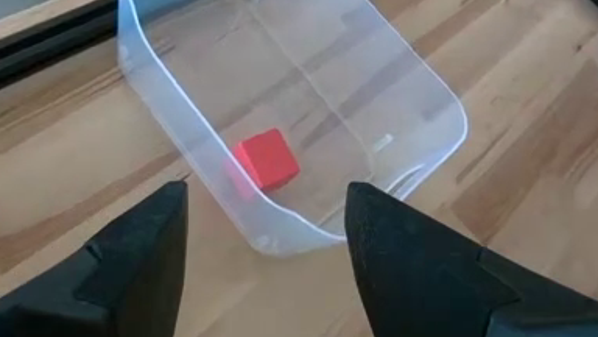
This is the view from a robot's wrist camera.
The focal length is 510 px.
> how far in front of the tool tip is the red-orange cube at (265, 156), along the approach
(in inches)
7.1 in
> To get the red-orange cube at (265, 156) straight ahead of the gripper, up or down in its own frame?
down
